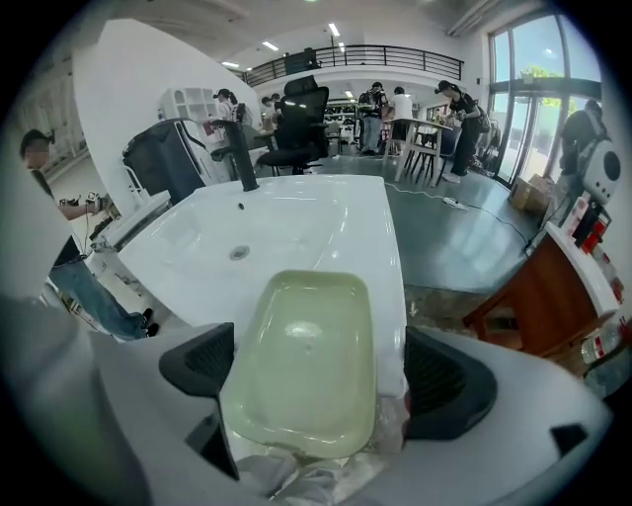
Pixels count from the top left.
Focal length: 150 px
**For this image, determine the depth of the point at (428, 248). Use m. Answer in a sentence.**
Along the camera's viewing axis, the point at (428, 248) is 0.824 m out.

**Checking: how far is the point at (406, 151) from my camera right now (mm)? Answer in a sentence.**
From the viewpoint of this photo, the point at (406, 151) is 1311 mm away.

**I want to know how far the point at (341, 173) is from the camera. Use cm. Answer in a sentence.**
The distance between the lens and the point at (341, 173) is 187.8 cm.

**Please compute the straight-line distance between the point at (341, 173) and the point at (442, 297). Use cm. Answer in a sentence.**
The 3D distance between the point at (341, 173) and the point at (442, 297) comes to 185.9 cm.

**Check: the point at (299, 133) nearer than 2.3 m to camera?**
yes

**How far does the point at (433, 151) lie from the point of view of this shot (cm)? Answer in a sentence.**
The estimated depth of the point at (433, 151) from the camera is 121.5 cm.

